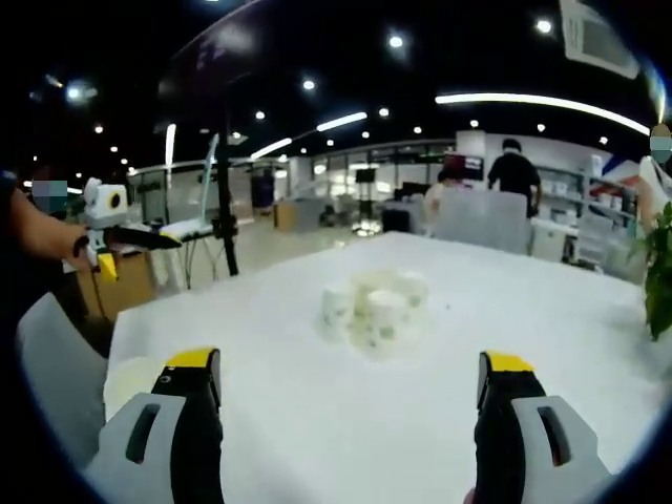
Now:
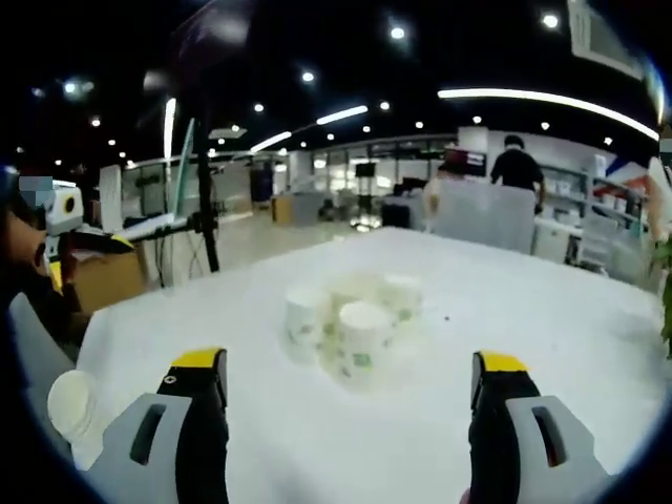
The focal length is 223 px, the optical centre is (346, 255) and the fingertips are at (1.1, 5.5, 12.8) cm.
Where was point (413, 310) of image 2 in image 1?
[419, 309]
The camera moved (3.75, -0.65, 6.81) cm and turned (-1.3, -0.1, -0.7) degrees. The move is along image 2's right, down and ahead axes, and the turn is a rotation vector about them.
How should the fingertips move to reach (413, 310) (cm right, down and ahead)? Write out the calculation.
In image 1: (419, 309)
Lens distortion: small
Without the rotation = (419, 309) rotated by (1.3, 0.1, 0.7) degrees = (418, 305)
Disparity in x = 418 − 413 = 5 px, too small to triangulate
Depth ≈ 27.3 cm
Right of the camera ≈ 8.6 cm
Down from the camera ≈ 7.1 cm
Offset = (right, down, depth) − fingertips = (8.6, 7.1, 27.3) − (1.1, 5.5, 12.8) = (7.5, 1.6, 14.5) cm
Would closing now pinch that exact spot? no
